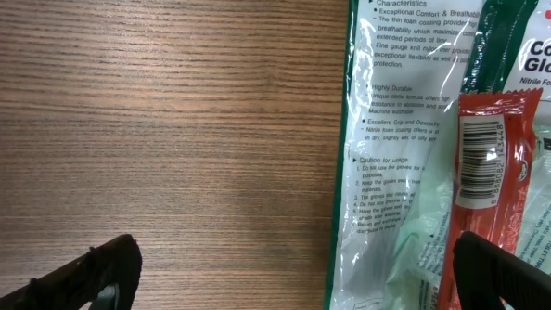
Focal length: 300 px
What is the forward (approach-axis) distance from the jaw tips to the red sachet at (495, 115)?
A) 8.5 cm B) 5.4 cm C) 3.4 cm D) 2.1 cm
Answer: D
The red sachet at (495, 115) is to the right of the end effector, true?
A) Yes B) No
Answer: A
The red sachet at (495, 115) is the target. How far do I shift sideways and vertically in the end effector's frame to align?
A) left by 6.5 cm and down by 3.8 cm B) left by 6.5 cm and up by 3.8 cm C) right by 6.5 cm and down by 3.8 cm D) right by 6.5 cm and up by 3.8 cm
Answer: D
